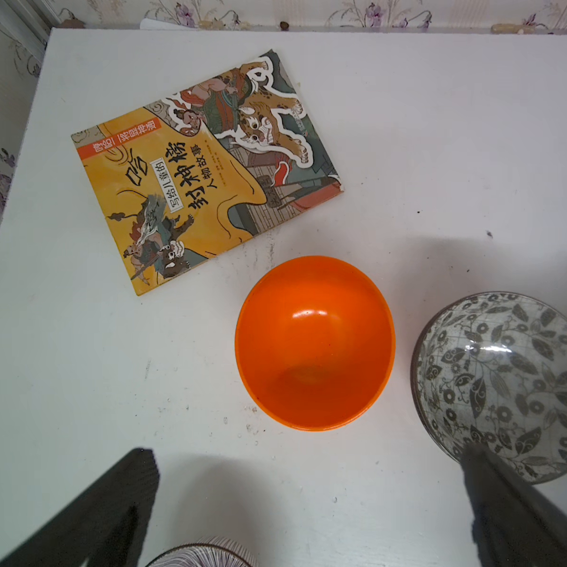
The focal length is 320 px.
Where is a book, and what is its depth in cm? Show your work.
Pixel: (212, 164)
Endpoints: (104, 215), (313, 126)
Apparent size = √((313 − 104)² + (215 − 126)²) = 227 px
True size ≈ 22.9 cm
Depth = focal length × true size ÷ apparent size = 320 × 22.9 ÷ 227 = 32.3 cm
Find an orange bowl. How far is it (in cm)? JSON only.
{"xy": [313, 326], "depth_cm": 27.5}
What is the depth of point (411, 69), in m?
0.357
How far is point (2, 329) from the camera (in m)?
0.318
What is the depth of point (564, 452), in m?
0.207
